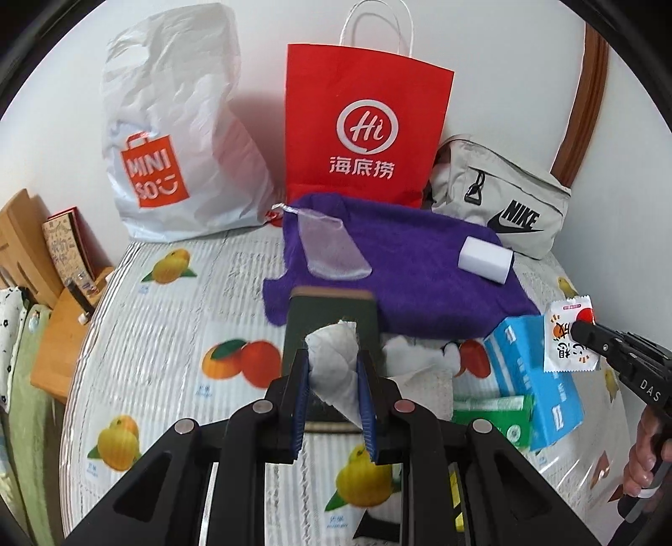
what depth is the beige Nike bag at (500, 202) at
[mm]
about 367 mm

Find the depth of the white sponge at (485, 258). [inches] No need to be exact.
about 13 in

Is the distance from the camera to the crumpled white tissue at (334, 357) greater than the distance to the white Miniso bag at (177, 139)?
no

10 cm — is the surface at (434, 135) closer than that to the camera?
no

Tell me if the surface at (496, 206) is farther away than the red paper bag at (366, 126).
yes

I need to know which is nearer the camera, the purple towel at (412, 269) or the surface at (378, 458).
the surface at (378, 458)

